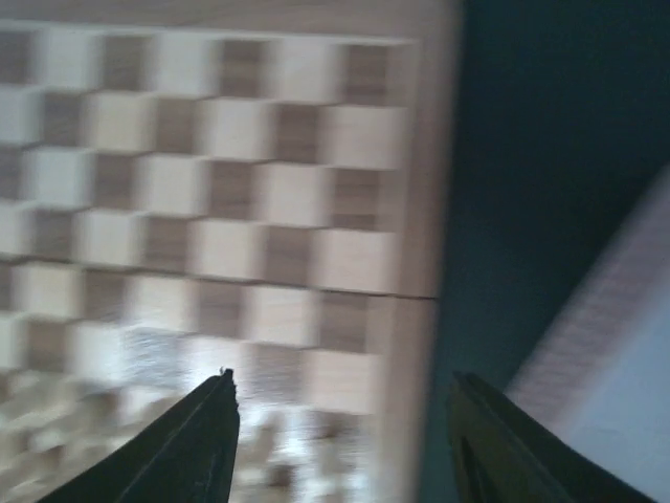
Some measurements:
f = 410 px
Tell me the distance from the viewpoint to the surface at (393,167).
[A] 19.3 centimeters
[B] 10.1 centimeters
[C] 37.0 centimeters
[D] 5.3 centimeters
A

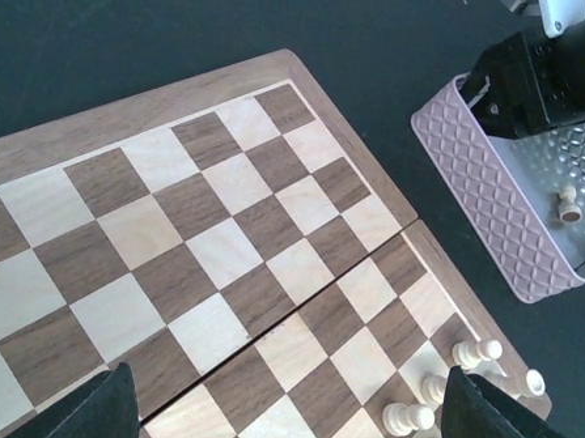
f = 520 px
Tell me the distance from the viewpoint to the surface at (114,315).
[A] 13.1 centimeters
[B] 22.3 centimeters
B

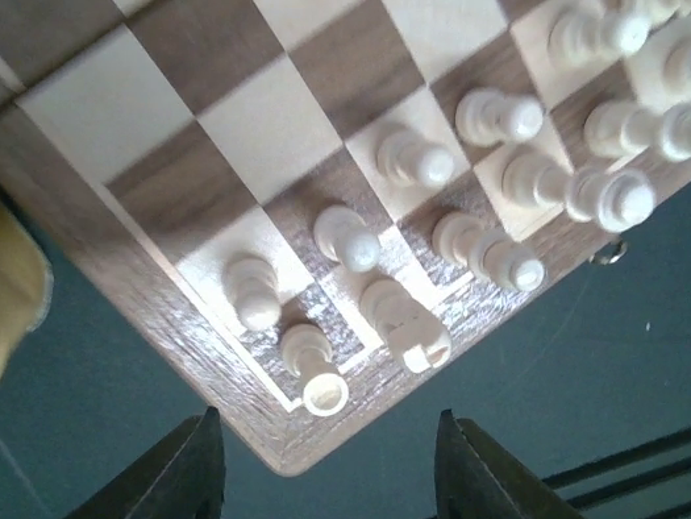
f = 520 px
Tell me the distance from the viewpoint to the surface at (406,221).
[A] 7.7 centimeters
[B] 35.4 centimeters
[C] 16.5 centimeters
[D] 76.3 centimeters
C

